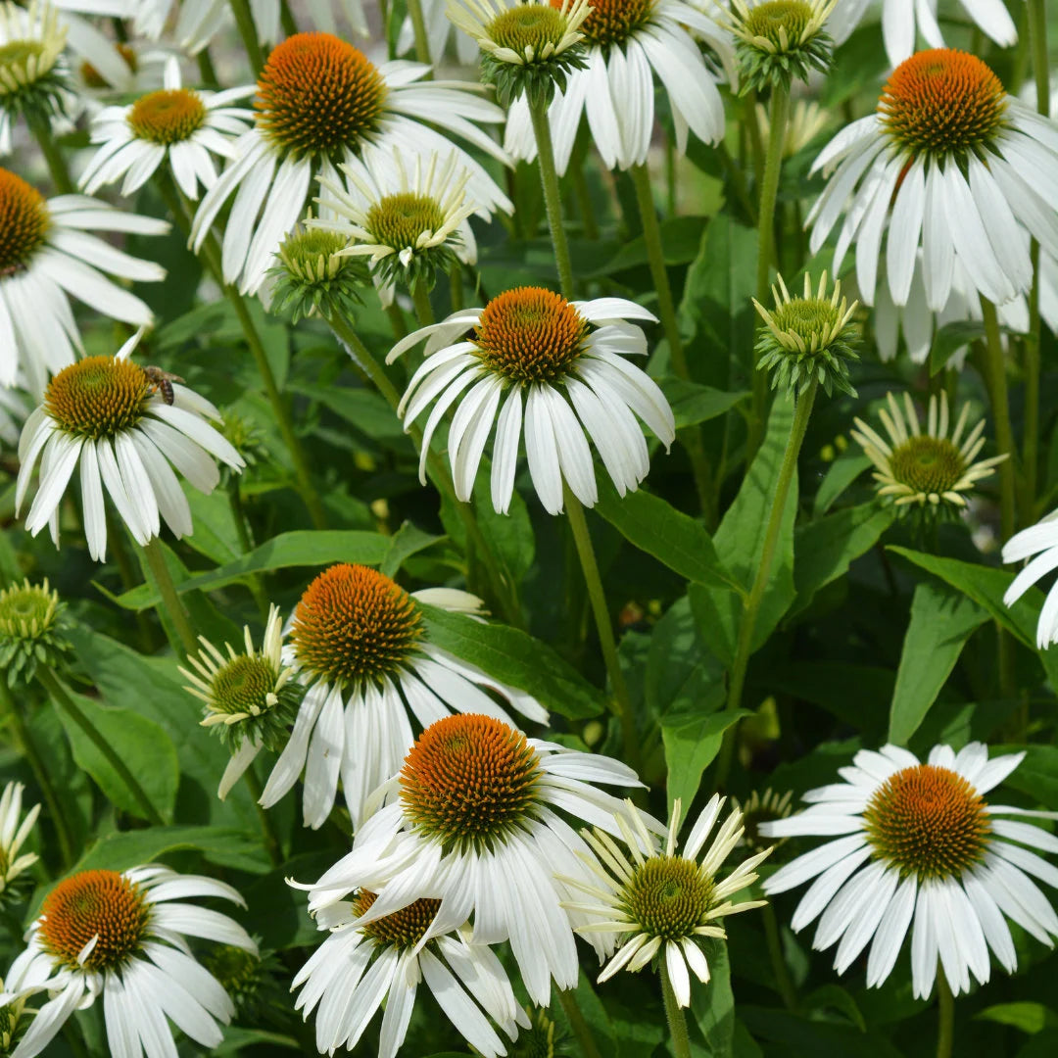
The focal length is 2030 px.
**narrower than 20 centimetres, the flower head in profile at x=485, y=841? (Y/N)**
Y

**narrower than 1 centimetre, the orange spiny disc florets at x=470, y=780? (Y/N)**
N

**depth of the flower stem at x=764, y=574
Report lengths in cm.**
Maybe 53.6 centimetres.

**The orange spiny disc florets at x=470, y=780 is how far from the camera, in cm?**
47.6 centimetres.

